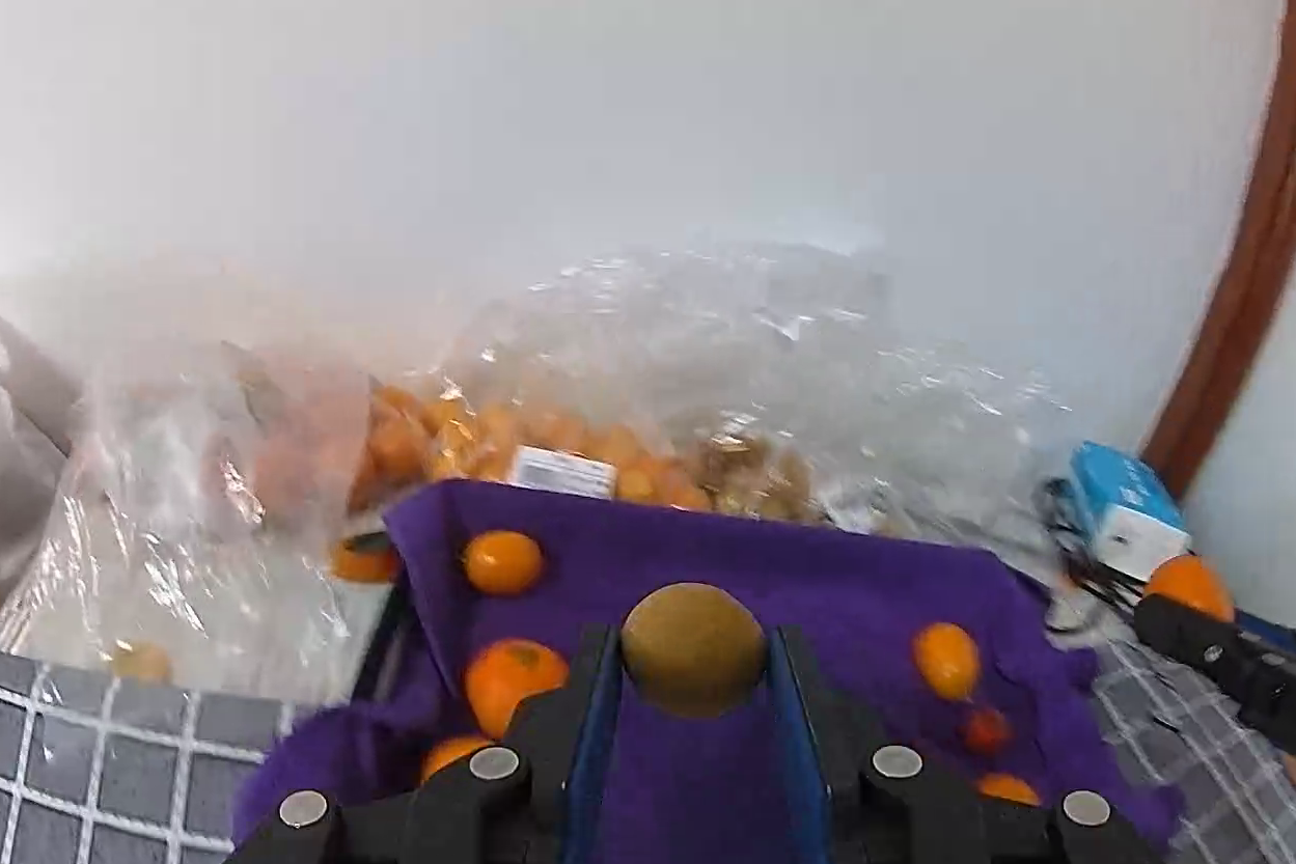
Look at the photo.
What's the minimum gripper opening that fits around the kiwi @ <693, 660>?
about 1.0 in
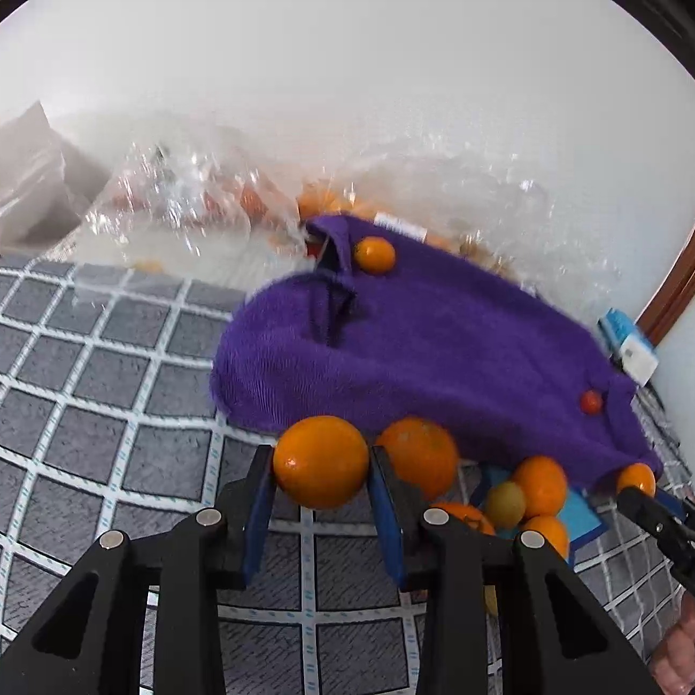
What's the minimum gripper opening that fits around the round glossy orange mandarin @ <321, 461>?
about 1.3 in
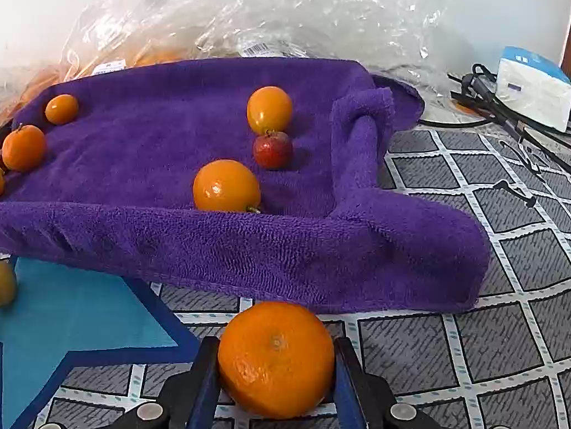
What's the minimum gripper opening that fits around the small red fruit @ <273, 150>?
about 0.9 in
